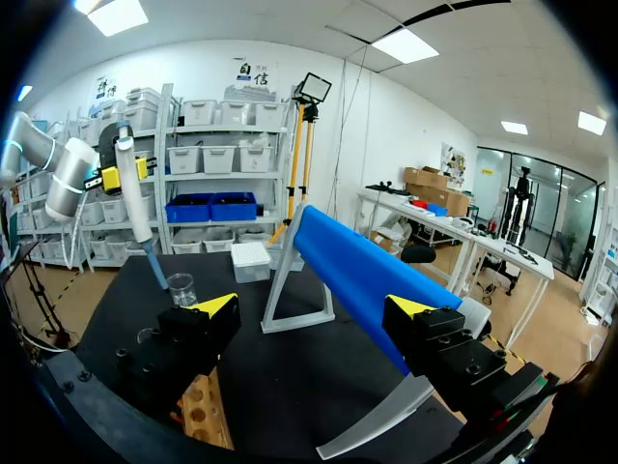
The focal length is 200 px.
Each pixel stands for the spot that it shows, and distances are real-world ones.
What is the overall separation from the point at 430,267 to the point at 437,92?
2833 millimetres

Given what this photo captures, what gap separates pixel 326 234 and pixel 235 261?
0.368m

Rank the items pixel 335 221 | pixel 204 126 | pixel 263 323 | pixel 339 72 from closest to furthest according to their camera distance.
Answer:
pixel 335 221 → pixel 263 323 → pixel 204 126 → pixel 339 72

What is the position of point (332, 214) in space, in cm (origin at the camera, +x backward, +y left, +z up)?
(-276.0, -26.4, 16.5)

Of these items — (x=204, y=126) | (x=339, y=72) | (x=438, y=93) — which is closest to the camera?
(x=204, y=126)

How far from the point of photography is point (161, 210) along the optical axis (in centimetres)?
146.0

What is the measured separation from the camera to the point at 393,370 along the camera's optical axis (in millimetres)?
292

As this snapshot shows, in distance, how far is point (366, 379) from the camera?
279mm

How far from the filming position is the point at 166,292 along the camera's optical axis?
42.9cm

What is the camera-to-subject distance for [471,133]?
3.676 metres

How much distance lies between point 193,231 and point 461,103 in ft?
14.959

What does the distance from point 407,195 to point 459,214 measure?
1.401 metres

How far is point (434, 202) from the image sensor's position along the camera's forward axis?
105.04 inches

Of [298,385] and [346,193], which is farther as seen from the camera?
[346,193]

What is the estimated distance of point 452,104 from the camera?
2.628 metres

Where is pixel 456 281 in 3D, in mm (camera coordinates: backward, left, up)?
(-1376, -1217, -472)

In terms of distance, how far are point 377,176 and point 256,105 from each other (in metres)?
2.013

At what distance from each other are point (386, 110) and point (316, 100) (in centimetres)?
165.9

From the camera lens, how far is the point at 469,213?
9.803 ft

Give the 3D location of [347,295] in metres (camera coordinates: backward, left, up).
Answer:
(-0.190, -0.033, -0.068)

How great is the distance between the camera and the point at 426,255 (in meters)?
1.337

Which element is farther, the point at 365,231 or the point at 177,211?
the point at 365,231

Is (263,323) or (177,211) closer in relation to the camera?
(263,323)
